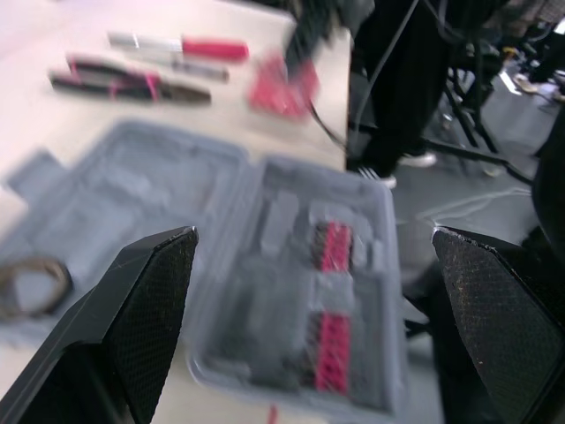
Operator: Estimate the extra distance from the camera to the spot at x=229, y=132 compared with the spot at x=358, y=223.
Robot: 70 millimetres
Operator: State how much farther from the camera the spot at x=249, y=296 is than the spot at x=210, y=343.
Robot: 30 millimetres
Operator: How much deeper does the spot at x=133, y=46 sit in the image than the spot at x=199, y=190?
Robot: 166 millimetres
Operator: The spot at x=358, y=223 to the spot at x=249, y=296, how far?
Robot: 115 millimetres
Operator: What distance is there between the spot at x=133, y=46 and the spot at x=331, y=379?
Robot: 457 millimetres
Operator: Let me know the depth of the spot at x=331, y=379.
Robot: 186 millimetres
